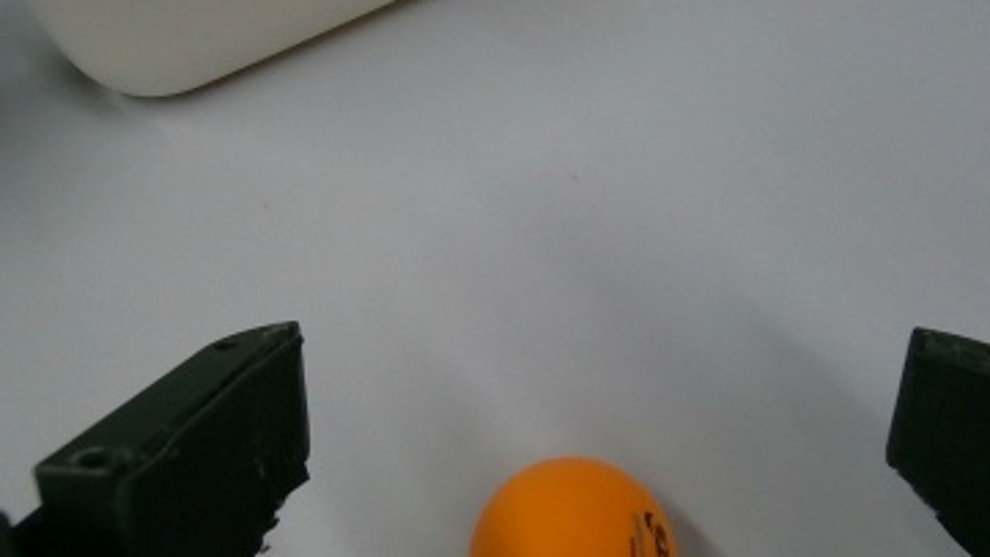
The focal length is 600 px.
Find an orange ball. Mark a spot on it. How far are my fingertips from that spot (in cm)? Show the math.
Where the fingertips would meet: pixel (583, 330), depth ≈ 11.2 cm
Orange ball: pixel (574, 544), depth ≈ 10.2 cm
Ahead = object depth − fingertip depth = 10.2 − 11.2 = -1.0 cm
Right of the fingertips ≈ -0.2 cm
Down from the fingertips ≈ 3.6 cm
Distance = √(ahead² + right² + down²) = √((-1.0)² + (-0.2)² + 3.6²) = 3.7 cm
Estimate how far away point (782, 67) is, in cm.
23.0
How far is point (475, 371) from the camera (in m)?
0.163
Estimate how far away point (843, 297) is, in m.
0.170
